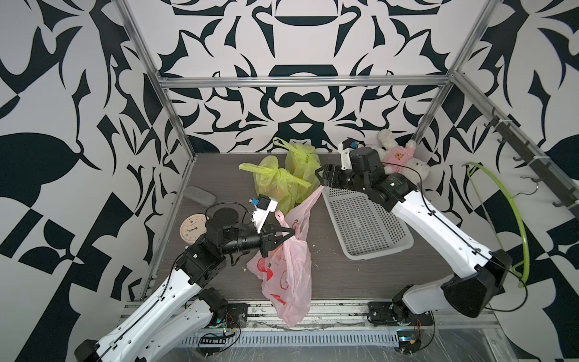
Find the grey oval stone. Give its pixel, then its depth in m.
(206, 199), 1.008 m
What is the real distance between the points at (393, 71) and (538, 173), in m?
0.59
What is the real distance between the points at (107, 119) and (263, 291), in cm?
72.7
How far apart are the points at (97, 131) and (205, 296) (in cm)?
57.4
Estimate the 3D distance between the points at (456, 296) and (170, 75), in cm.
116.1
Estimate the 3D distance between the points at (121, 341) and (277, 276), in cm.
40.4
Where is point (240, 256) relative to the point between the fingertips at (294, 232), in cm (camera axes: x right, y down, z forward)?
-14.5, 6.0, -1.7
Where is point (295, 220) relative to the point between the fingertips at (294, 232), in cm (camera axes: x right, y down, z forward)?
0.5, 0.0, 18.4
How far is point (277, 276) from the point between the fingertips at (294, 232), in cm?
18.7
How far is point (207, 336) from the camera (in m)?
0.71
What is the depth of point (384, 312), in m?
0.76
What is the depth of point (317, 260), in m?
0.87
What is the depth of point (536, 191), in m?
0.58
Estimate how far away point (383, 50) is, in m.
0.87
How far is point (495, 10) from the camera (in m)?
0.75
